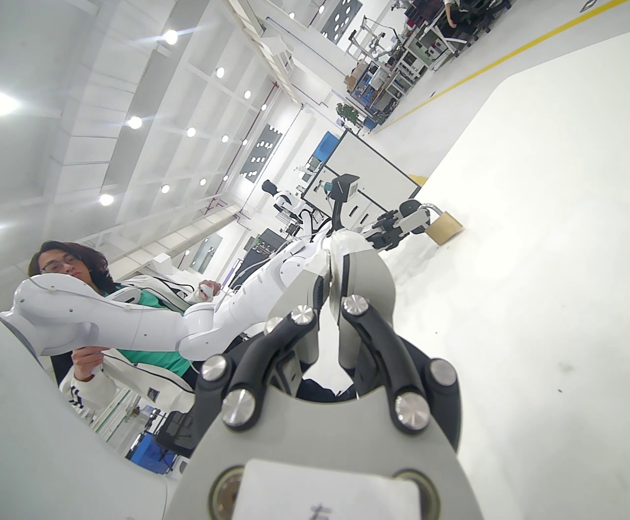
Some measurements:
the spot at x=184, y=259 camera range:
604 cm
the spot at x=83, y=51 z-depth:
216 cm
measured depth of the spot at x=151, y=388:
81 cm
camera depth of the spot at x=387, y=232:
38 cm
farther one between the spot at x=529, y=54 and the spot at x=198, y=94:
the spot at x=198, y=94
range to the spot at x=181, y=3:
277 cm
